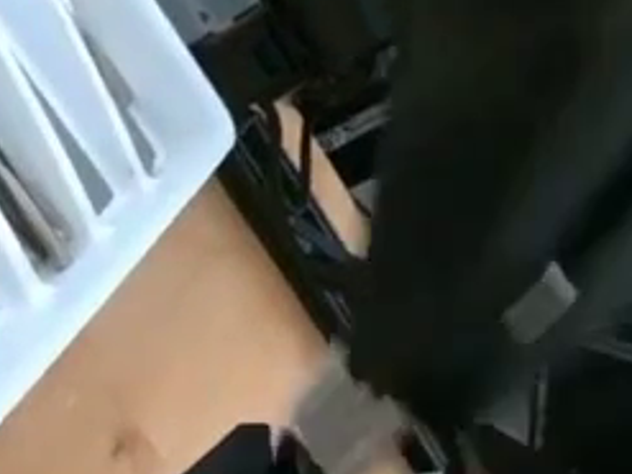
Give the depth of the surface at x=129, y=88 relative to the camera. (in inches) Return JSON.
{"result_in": 18.7}
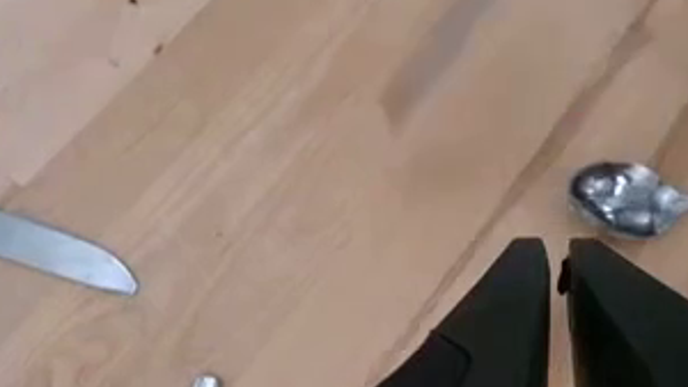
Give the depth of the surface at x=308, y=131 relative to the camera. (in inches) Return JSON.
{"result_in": 14.9}
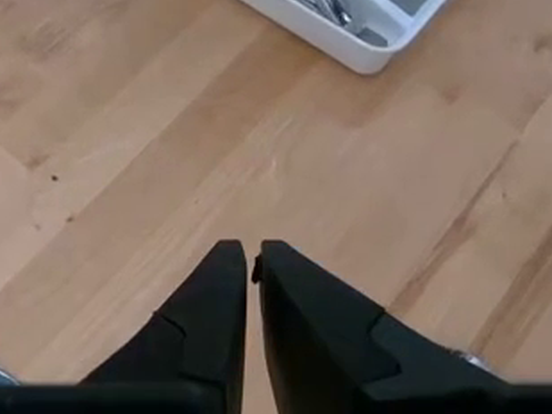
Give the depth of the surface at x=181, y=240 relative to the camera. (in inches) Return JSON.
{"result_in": 14.5}
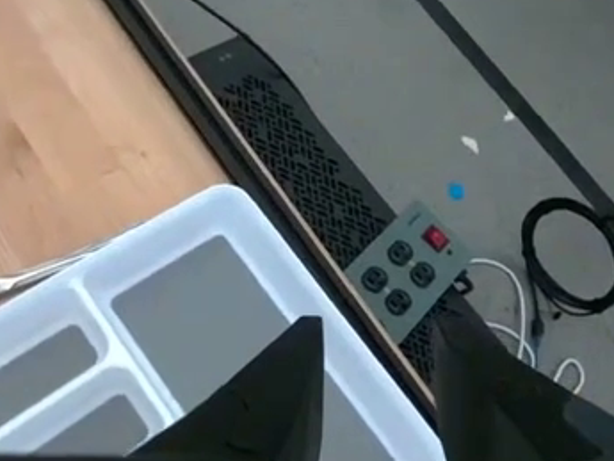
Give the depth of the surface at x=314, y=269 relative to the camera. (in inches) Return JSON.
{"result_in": 16.6}
